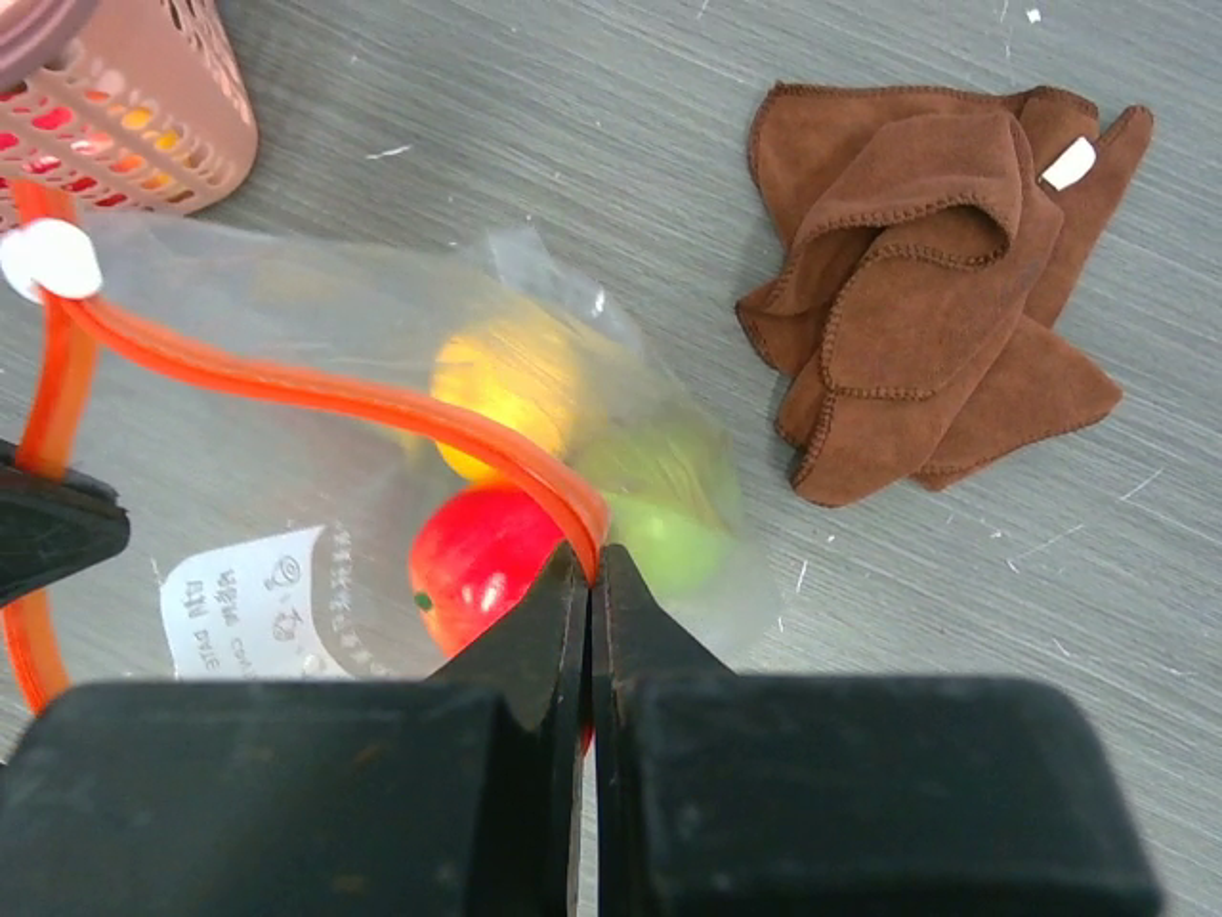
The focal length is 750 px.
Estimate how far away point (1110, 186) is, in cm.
37.9
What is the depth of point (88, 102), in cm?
26.8
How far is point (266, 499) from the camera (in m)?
0.39
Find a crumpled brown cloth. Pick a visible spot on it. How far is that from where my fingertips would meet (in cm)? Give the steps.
Where the fingertips would meet: pixel (589, 557), depth ≈ 14.9 cm
Crumpled brown cloth: pixel (936, 268), depth ≈ 33.4 cm
Ahead = object depth - fingertip depth = 33.4 - 14.9 = 18.5 cm
Right of the fingertips ≈ 15.2 cm
Down from the fingertips ≈ -10.7 cm
Straight-line distance = √(ahead² + right² + down²) = √(18.5² + 15.2² + (-10.7)²) = 26.2 cm
